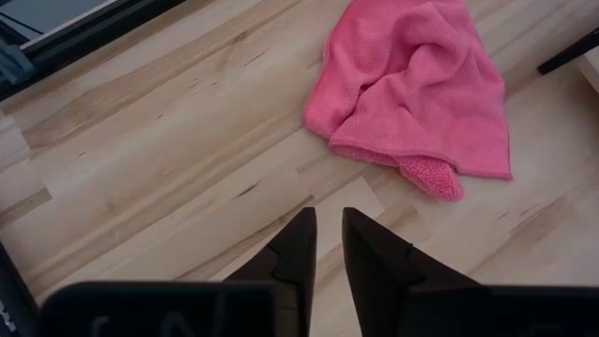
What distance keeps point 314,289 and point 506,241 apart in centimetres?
19.6

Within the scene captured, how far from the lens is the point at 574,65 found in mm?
334

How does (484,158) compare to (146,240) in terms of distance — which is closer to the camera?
(146,240)

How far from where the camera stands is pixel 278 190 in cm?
29.4

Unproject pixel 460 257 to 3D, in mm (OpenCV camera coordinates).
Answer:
(157, 87, 295)

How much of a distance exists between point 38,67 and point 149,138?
0.396ft

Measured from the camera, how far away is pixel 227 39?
1.028 ft

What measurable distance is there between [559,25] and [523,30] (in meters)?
0.044

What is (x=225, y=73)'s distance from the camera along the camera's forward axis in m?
0.308

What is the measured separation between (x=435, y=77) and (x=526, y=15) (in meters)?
0.154

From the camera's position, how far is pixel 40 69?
289 mm

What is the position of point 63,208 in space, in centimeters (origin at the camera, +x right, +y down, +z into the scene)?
(-21.7, 3.7, 27.9)

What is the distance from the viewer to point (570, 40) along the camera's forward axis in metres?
0.338

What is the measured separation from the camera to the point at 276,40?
1.038 ft

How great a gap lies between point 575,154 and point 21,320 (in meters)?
0.542

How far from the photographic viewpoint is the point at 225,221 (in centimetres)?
28.7

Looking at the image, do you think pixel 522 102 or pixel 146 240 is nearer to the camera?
pixel 146 240

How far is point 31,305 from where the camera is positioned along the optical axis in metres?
0.262

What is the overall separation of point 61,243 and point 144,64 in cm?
18.4

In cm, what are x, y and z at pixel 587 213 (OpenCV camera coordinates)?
(29.5, 4.6, 31.0)
